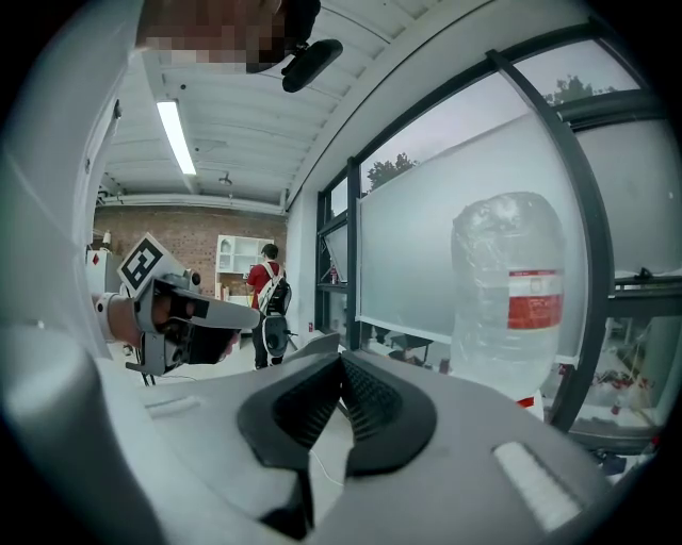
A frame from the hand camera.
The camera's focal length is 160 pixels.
1. How far into the scene is the surface at [438, 313], counting from the camera? Give it in cm.
90.7
2. What's the range from the camera to the surface at [218, 311]? Give it in cm.
14.9
3. Does the surface at [269, 373] appear closer to the camera than the surface at [354, 327] in this picture? Return a boolean.
True
4. The surface at [194, 266] and the surface at [269, 373]: distance? Give it in cm.
338.9
5. Give the 3D distance separating the surface at [354, 327] and the surface at [438, 313]. Give it in cm.
88.6
6. Compute the depth of the surface at [427, 350] in camera coordinates. Give it in cm.
102.8
7. Can you tell how far the surface at [233, 247] is from the camera? Give it in cm.
247.4
8. How far off is the surface at [194, 266] from whoever took this picture? Give it in cm.
227.5
